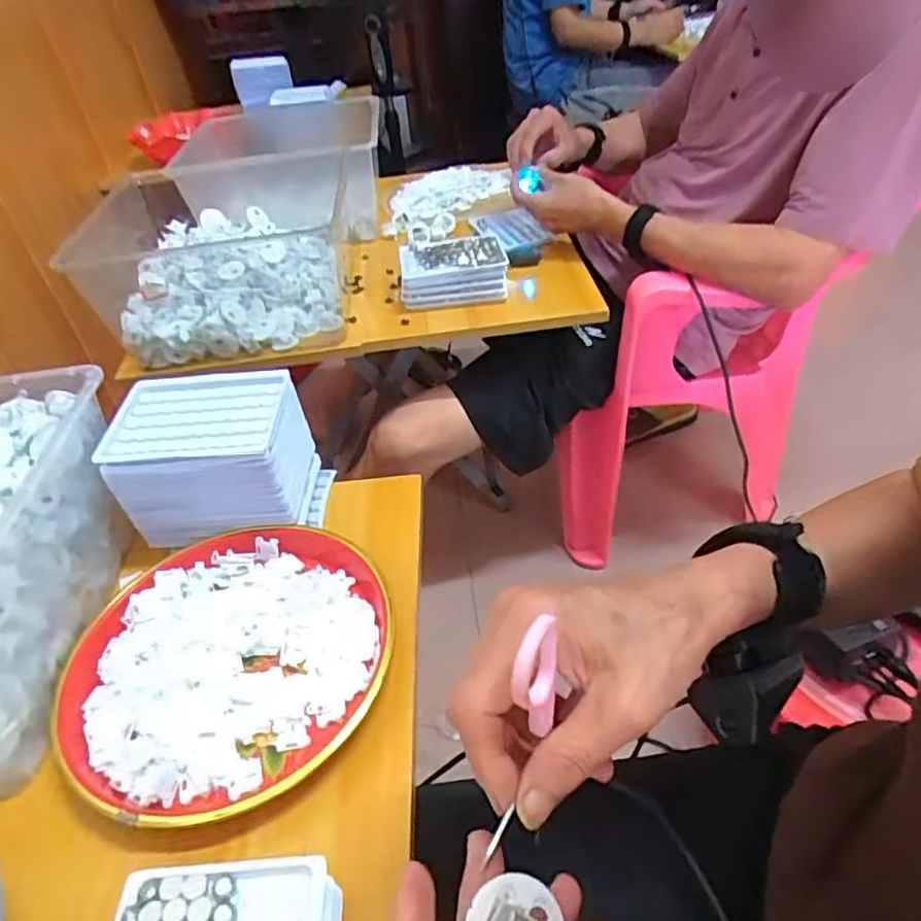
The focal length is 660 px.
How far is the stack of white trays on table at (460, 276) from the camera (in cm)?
84.3
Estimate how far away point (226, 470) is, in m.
0.490
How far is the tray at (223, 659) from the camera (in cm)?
45.1
